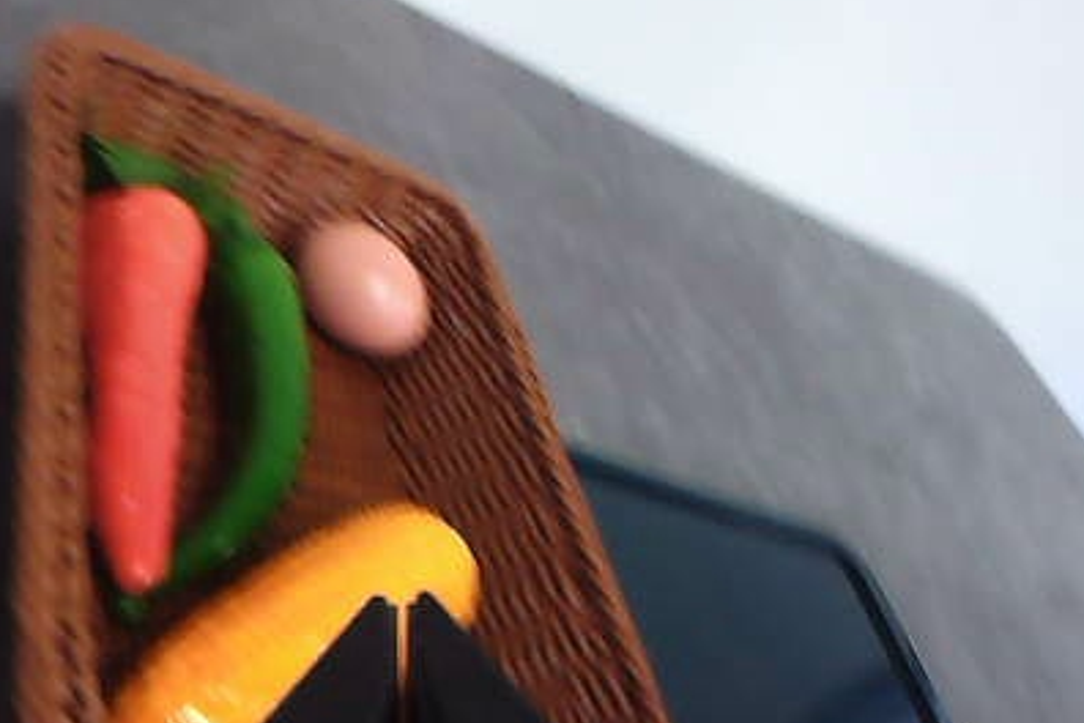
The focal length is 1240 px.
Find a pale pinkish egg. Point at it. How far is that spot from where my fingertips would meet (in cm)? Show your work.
Where the fingertips would meet: at (413, 629), depth: about 12.3 cm
Pale pinkish egg: at (365, 291), depth: about 47.1 cm
Forward = object depth - fingertip depth = 47.1 - 12.3 = 34.8 cm
Right of the fingertips: about -1.6 cm
Down from the fingertips: about -4.4 cm
Total distance = sqrt(forward^2 + right^2 + down^2) = sqrt(34.8^2 + (-1.6)^2 + (-4.4)^2) = 35.1 cm
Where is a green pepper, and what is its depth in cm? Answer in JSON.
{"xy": [261, 395], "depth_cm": 39.7}
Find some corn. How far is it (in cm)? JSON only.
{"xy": [277, 636], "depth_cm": 31.2}
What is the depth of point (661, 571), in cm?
54.3
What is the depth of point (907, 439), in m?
0.840
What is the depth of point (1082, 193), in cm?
112.1
